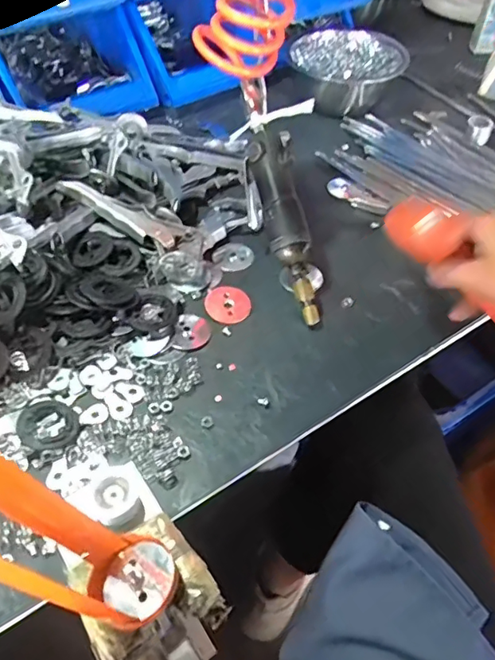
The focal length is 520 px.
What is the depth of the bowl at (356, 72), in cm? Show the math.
Edge pixels: (290, 62), (410, 62)
True size: about 19.1 cm
Apparent size = 410 - 290 = 120 px
Distance from the camera = focal length * true size / apparent size = 520 * 19.1 / 120 = 82.8 cm
